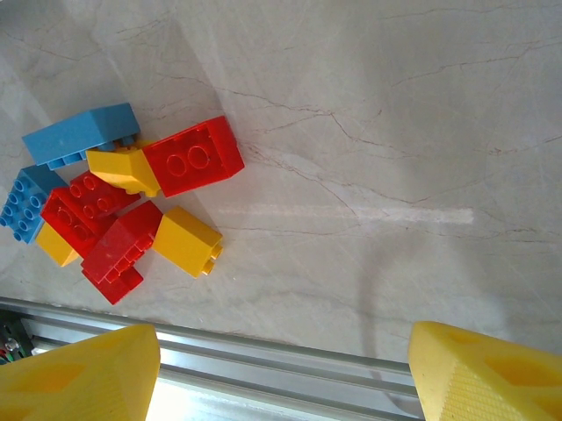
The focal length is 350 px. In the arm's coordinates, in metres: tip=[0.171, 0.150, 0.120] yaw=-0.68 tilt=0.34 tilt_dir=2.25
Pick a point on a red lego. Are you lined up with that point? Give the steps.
Red lego: at (198, 157)
Spot straight below the gripper: (346, 201)
Error right in the image ≈ -0.078 m
Error up in the image ≈ 0.025 m
Image right, in the arm's axes = (cos(yaw), sin(yaw)) = (cos(-0.68), sin(-0.68)) = (0.778, -0.629)
Image up, in the arm's axes = (-sin(yaw), cos(yaw)) = (0.629, 0.778)
Move = error right × image right + error up × image up = -0.078 × (0.778, -0.629) + 0.025 × (0.629, 0.778) = (-0.045, 0.069) m
Target = tip + move = (0.171, 0.150) + (-0.045, 0.069) = (0.126, 0.219) m
Length of the move = √((-0.045)² + 0.069²) = 0.082 m
Lined up (within 0.02 m)? 0.082 ≥ 0.02, so no
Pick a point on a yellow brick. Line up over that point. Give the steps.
Yellow brick: at (184, 240)
Spot straight below the gripper: (346, 201)
Error right in the image ≈ -0.099 m
Error up in the image ≈ -0.033 m
Image right, in the arm's axes = (cos(yaw), sin(yaw)) = (cos(-0.68), sin(-0.68)) = (0.778, -0.629)
Image up, in the arm's axes = (-sin(yaw), cos(yaw)) = (0.629, 0.778)
Move = error right × image right + error up × image up = -0.099 × (0.778, -0.629) + (-0.033) × (0.629, 0.778) = (-0.098, 0.037) m
Target = tip + move = (0.171, 0.150) + (-0.098, 0.037) = (0.073, 0.187) m
Length of the move = √((-0.098)² + 0.037²) = 0.105 m
Already lined up (within 0.02 m)? 0.105 ≥ 0.02, so no
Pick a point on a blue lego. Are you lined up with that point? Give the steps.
Blue lego: at (59, 145)
Spot straight below the gripper: (346, 201)
Error right in the image ≈ -0.166 m
Error up in the image ≈ 0.029 m
Image right, in the arm's axes = (cos(yaw), sin(yaw)) = (cos(-0.68), sin(-0.68)) = (0.778, -0.629)
Image up, in the arm's axes = (-sin(yaw), cos(yaw)) = (0.629, 0.778)
Move = error right × image right + error up × image up = -0.166 × (0.778, -0.629) + 0.029 × (0.629, 0.778) = (-0.111, 0.127) m
Target = tip + move = (0.171, 0.150) + (-0.111, 0.127) = (0.060, 0.277) m
Length of the move = √((-0.111)² + 0.127²) = 0.169 m
Lined up (within 0.02 m)? 0.169 ≥ 0.02, so no
